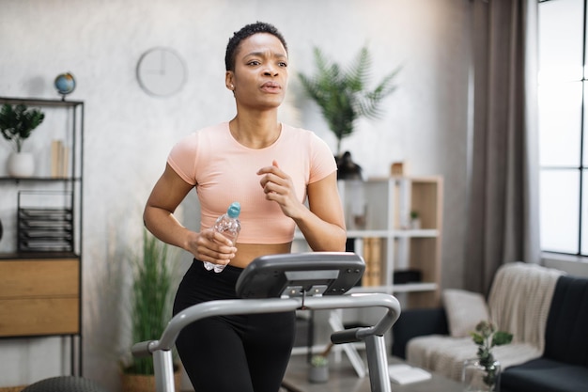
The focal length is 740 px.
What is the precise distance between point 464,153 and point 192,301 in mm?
4101

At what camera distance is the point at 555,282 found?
4469mm

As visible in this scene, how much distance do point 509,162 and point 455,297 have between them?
100 cm

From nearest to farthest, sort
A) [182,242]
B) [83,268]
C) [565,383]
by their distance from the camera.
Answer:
[182,242] → [565,383] → [83,268]

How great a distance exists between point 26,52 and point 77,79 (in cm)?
32

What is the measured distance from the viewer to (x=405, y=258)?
5.29m

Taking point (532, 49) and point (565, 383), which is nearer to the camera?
point (565, 383)

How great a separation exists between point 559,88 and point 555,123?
23 centimetres

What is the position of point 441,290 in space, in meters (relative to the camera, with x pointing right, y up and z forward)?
(1.11, -0.71, 5.56)

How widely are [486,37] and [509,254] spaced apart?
1.58 metres

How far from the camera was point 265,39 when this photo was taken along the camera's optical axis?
6.29ft

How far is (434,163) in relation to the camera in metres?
5.54

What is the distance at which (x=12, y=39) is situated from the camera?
4363 mm

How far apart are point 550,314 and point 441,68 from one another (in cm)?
204

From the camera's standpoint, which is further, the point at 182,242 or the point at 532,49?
the point at 532,49

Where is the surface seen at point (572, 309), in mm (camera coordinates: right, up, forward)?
(1620, -661, 4320)

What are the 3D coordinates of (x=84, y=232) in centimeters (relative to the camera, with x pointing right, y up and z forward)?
(-129, -23, 458)

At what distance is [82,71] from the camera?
451cm

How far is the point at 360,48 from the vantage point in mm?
5234

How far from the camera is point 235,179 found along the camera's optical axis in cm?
191

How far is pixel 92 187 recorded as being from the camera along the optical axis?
4574 millimetres

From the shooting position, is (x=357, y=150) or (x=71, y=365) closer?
(x=71, y=365)

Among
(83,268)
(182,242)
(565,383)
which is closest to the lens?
(182,242)
